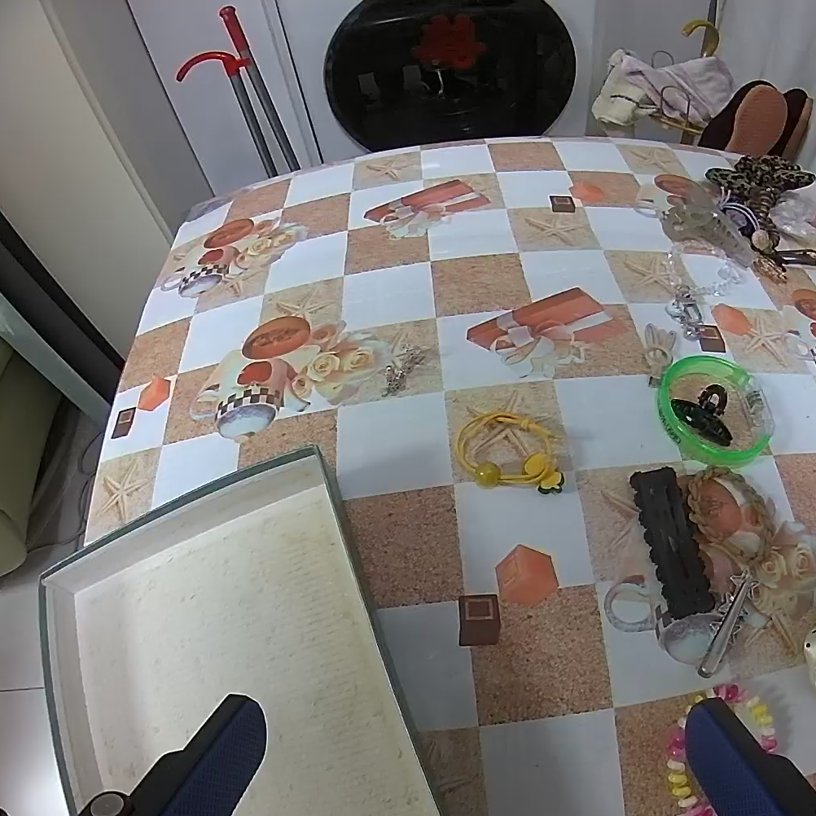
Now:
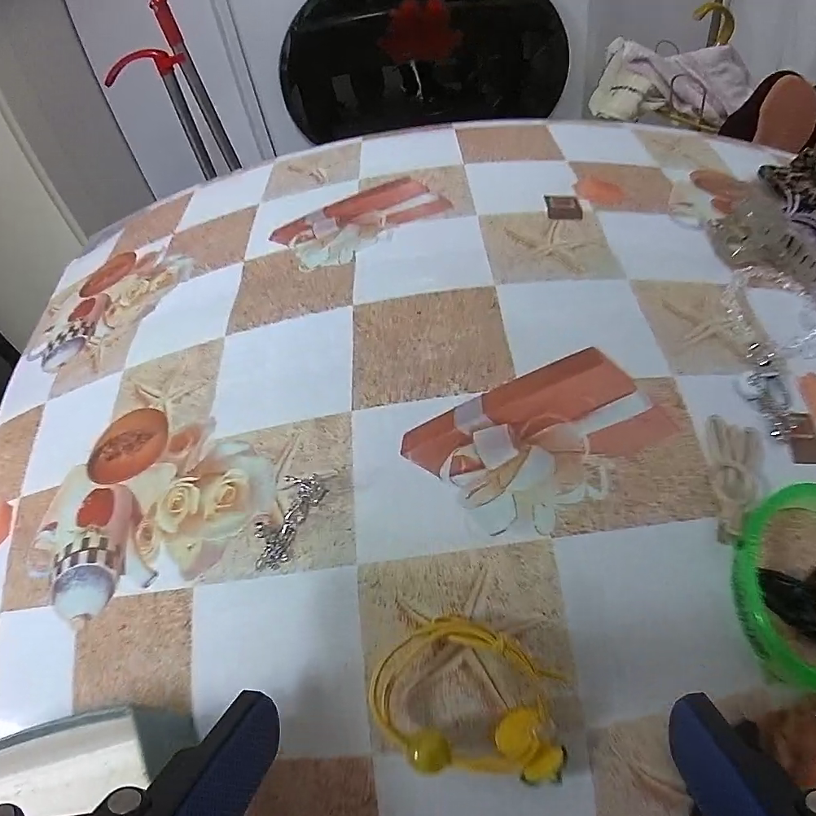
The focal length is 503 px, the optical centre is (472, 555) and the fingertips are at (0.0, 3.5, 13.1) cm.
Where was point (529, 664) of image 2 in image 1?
[542, 433]
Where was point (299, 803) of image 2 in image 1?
[407, 515]
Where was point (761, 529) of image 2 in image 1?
[673, 378]
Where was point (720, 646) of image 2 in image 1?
[653, 437]
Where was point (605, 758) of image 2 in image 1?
[586, 486]
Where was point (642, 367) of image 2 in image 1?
[607, 298]
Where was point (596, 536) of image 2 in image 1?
[578, 379]
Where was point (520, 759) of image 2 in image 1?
[538, 477]
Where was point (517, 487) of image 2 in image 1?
[534, 355]
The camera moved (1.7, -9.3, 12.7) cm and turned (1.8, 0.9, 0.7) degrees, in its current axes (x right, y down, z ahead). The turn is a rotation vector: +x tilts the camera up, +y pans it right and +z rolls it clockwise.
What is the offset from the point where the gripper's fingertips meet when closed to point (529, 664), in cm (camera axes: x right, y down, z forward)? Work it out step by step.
Match in image 1: (542, 433)
Lens distortion: small
With the camera's turn undone = (542, 433) rotated by (-1.8, -0.9, -0.7) degrees = (532, 449)
Disparity in y = 449 - 664 = -215 px
Pixels from centre = 449 - 555 = -106 px
Depth = (focal length * move down - pixels from centre * move ahead) / disparity = (503 * (-9.3) - (-106) * 12.7) / (-215) = (-4677.9 - (-1346.2)) / (-215) = -3331.7 / (-215) = 15.5 cm
Right of the camera = (x - centre x) * depth / focal length = (529 - 472) * 15.5 / 503 = 1.8 cm
Down from the camera = (y - centre y) * depth / focal length = (664 - 555) * 15.5 / 503 = 3.4 cm
From the fingertips = (right, down, depth) - fingertips = (1.8, 3.4, 15.5) - (0.0, 3.5, 13.1) = (1.8, -0.1, 2.4) cm
Would the fingertips close on that exact spot? no
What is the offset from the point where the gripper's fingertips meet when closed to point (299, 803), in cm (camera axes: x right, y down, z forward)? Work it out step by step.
Match in image 1: (407, 515)
Lens distortion: too large to triangulate
Depth by eye ~ 14.2 cm
Right of the camera ~ -5.6 cm
Down from the camera ~ 8.0 cm
From the fingertips = (right, down, depth) - fingertips = (-5.6, 8.0, 14.2) - (0.0, 3.5, 13.1) = (-5.6, 4.5, 1.1) cm
Would the fingertips close on that exact spot? no
